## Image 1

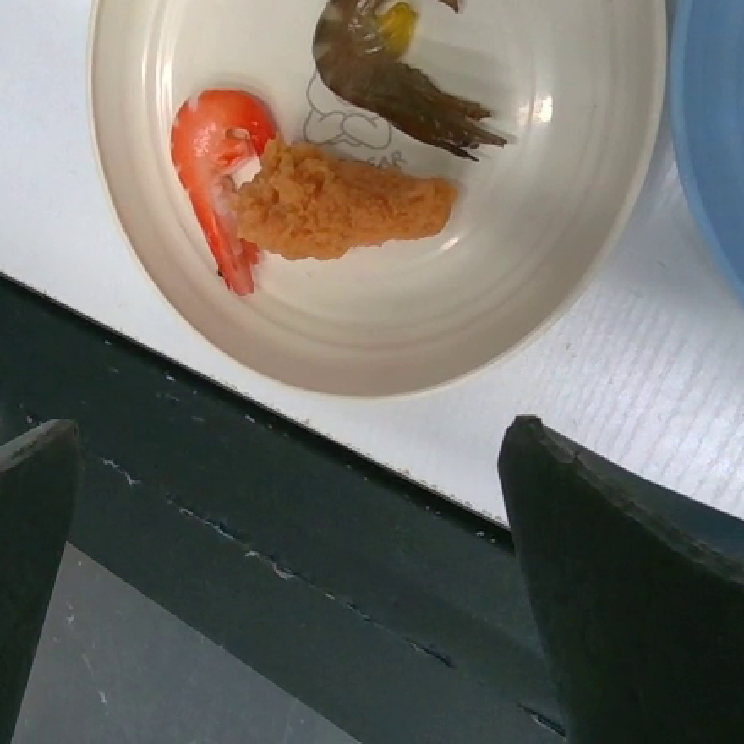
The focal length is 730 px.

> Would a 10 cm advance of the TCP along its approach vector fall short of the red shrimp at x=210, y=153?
Yes.
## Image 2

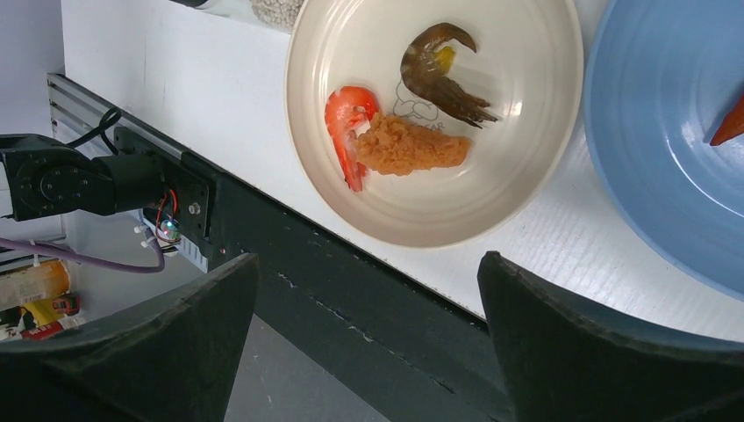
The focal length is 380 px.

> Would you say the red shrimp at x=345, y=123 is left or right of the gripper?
left
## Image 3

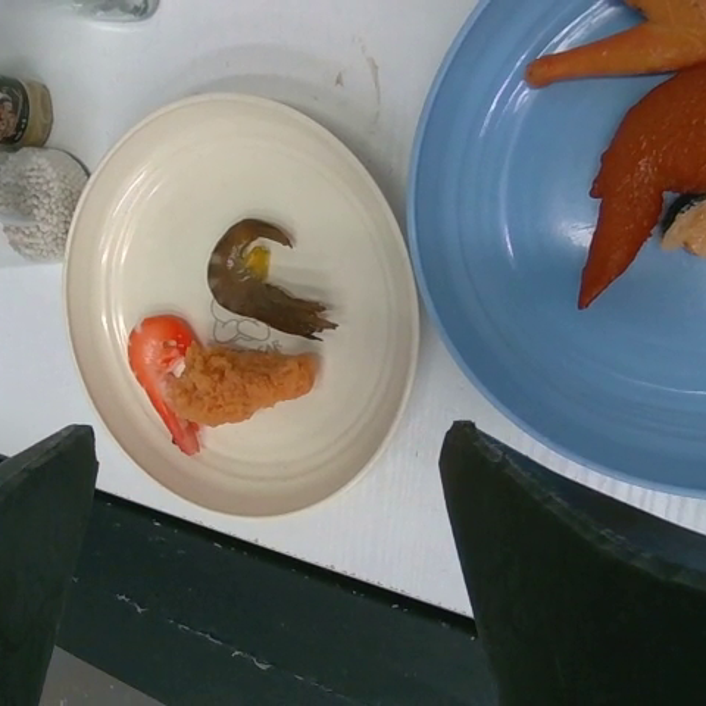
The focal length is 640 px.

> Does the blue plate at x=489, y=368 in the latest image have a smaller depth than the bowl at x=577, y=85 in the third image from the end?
No.
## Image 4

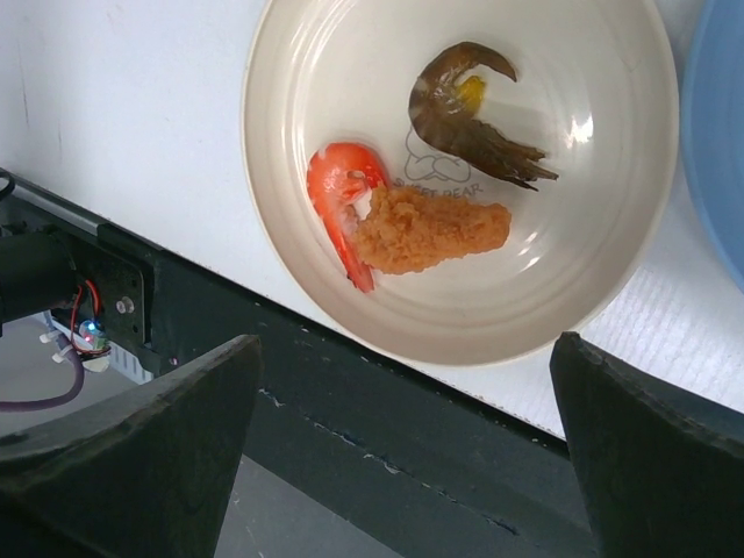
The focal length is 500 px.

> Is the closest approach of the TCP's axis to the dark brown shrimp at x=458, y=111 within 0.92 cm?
No.
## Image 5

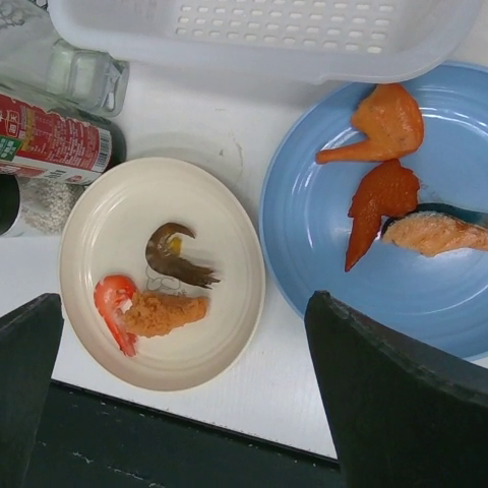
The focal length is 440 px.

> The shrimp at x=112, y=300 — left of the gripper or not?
Yes.
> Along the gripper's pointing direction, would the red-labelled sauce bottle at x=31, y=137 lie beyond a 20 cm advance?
No.
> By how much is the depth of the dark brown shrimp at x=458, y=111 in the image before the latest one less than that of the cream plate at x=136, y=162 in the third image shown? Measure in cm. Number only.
9.6
